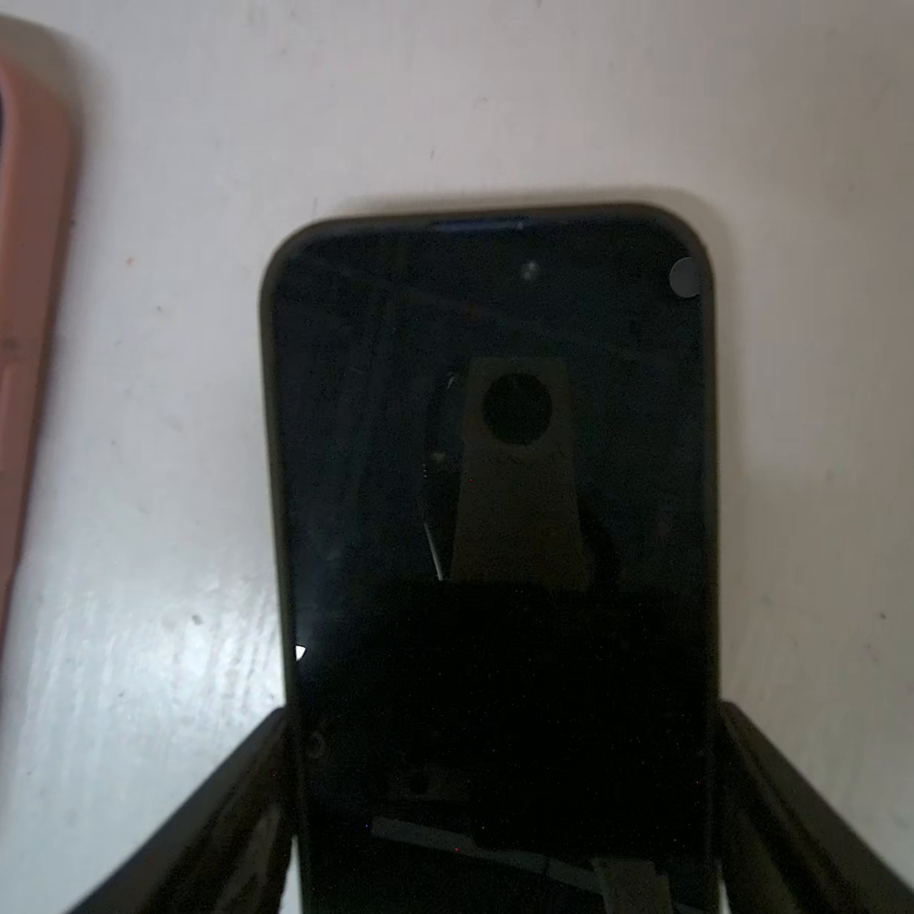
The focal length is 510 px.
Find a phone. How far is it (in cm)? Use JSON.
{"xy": [532, 718], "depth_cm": 9.0}
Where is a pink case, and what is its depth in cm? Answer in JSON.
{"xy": [23, 236], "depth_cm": 8.4}
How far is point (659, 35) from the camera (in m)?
0.09
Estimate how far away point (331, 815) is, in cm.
9.1
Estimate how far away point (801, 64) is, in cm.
9.1
